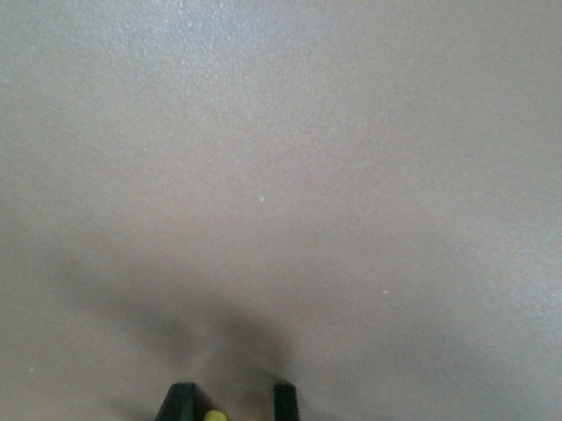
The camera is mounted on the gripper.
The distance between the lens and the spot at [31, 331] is 15.2 cm.
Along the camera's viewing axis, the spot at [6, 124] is 14.8 cm out.
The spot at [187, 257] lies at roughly 15.0 cm from the camera.
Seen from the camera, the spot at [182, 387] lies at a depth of 15.0 cm.
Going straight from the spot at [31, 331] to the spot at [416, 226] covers 12.9 cm.
